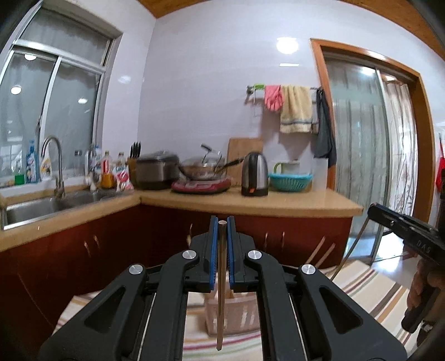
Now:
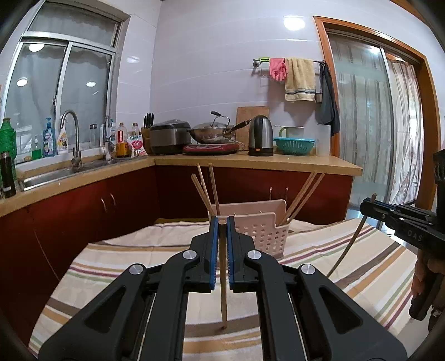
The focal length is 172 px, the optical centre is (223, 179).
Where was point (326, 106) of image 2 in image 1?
[322, 137]
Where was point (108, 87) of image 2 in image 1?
[96, 110]
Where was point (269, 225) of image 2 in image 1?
hidden
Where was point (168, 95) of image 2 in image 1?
[157, 122]
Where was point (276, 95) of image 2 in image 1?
[270, 126]
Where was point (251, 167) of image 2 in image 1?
[245, 213]
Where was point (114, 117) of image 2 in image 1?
[100, 143]
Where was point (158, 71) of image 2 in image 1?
[148, 95]
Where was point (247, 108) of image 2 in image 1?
[239, 141]
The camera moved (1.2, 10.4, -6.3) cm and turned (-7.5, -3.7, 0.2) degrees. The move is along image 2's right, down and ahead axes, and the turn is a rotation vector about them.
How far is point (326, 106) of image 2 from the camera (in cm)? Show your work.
In image 1: (322, 137)
Lens distortion: too large to triangulate
Depth by eye: about 96.0 cm
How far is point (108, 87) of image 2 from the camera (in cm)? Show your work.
In image 1: (96, 110)
Lens distortion: too large to triangulate
Depth by eye: about 115.4 cm
